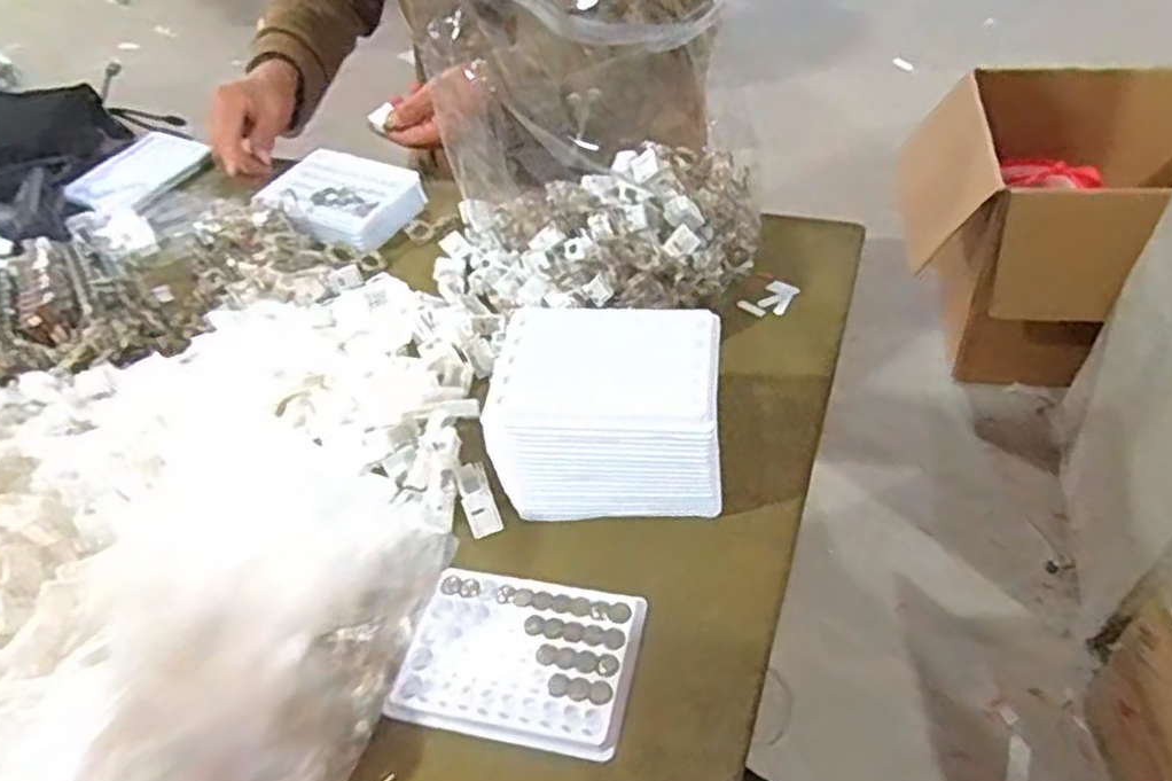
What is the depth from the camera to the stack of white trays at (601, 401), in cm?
49.4
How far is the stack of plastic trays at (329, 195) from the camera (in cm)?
74.8
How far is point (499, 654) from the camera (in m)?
0.444
